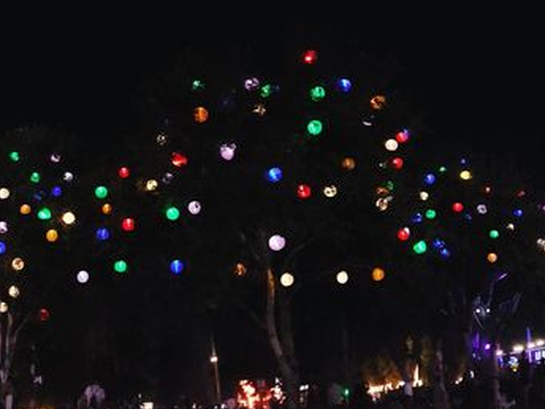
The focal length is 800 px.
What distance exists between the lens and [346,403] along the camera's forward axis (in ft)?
62.2

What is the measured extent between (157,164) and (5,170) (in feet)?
26.0

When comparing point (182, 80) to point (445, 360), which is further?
point (445, 360)

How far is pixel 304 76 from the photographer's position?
23.7 metres

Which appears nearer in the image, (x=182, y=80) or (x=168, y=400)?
(x=182, y=80)

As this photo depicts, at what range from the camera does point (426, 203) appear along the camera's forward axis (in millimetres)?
26939

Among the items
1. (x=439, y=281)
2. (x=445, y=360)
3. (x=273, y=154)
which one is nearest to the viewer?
(x=273, y=154)

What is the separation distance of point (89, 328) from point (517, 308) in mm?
25278

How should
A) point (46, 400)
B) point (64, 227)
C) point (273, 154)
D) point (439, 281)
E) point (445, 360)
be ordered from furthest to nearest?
point (445, 360) → point (46, 400) → point (439, 281) → point (64, 227) → point (273, 154)

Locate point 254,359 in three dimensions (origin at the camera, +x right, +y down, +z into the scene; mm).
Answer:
(-1157, 9717, 50739)

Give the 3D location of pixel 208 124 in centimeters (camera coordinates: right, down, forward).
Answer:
(-185, -230, 2307)

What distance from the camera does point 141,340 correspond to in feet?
137

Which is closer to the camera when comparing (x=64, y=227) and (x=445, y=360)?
(x=64, y=227)

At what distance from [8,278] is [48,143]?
17.6ft

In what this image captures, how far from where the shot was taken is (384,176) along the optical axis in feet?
79.3

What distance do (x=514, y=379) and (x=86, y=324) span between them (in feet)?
60.1

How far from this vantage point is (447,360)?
170ft

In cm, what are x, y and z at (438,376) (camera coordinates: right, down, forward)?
(320, 333, 1590)

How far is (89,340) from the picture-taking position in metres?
33.4

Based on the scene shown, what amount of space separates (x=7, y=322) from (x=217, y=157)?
13462 mm

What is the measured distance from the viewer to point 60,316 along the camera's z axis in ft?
109

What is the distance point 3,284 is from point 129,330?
12172 mm

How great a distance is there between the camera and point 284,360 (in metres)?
24.3
